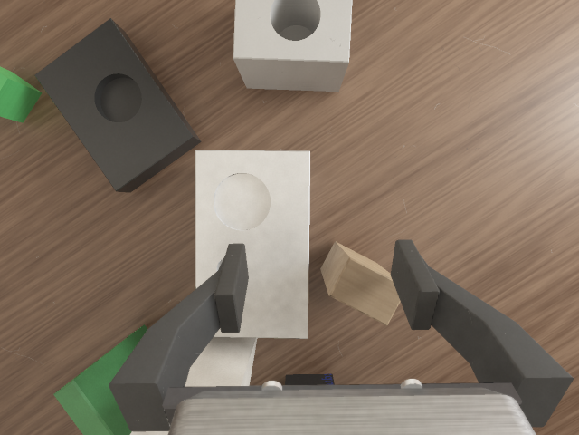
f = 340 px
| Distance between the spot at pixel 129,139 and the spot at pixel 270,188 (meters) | 0.099 m |
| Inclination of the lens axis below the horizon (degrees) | 87° |
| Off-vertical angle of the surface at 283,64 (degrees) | 0° |
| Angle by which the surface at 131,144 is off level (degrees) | 0° |
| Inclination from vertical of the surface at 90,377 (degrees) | 0° |
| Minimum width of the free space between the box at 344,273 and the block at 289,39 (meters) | 0.099 m |
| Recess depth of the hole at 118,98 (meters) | 0.007 m |
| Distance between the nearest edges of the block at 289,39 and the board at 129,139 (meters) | 0.045 m |
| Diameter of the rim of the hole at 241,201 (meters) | 0.031 m |
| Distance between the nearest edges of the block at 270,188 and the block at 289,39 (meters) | 0.046 m |
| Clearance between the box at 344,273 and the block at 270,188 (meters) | 0.009 m |
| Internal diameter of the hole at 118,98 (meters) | 0.030 m |
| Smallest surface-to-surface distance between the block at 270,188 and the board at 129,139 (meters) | 0.016 m |
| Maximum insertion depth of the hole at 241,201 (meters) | 0.003 m |
